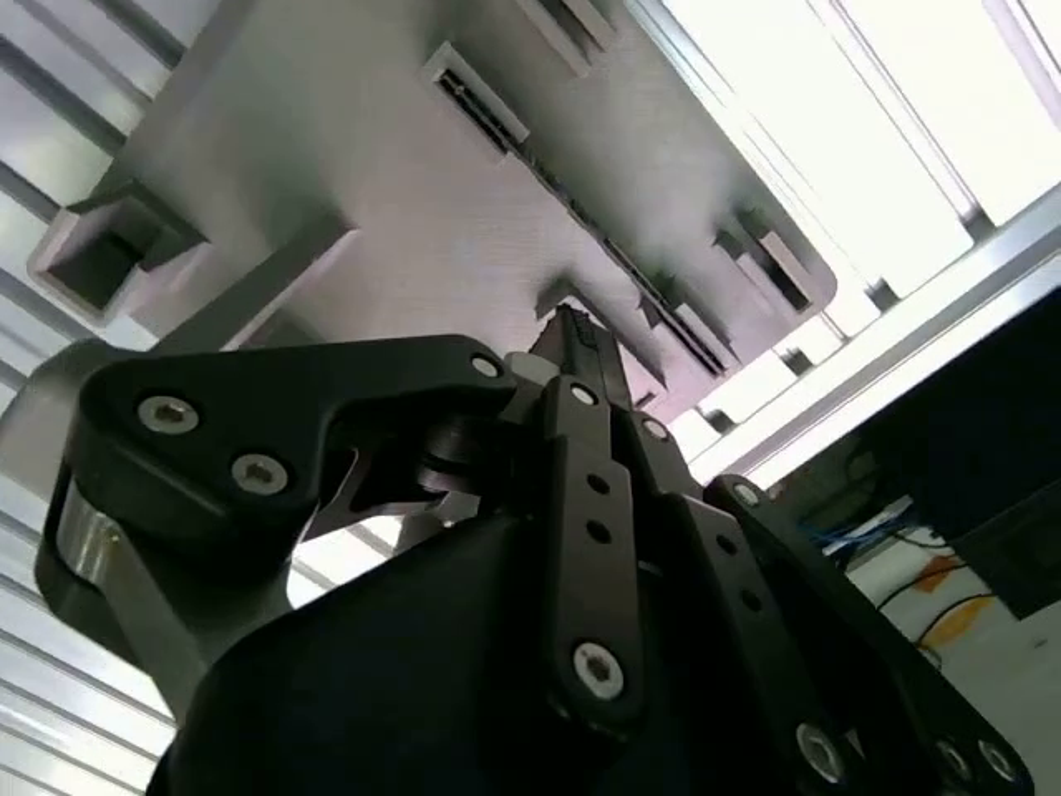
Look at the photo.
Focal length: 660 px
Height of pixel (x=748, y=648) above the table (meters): 0.187
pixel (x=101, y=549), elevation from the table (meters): 0.184
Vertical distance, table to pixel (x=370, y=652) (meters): 0.197
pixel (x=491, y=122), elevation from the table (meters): 0.030
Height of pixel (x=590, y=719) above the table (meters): 0.202
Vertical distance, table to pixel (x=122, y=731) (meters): 0.000
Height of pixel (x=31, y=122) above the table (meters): 0.000
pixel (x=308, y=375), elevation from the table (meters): 0.158
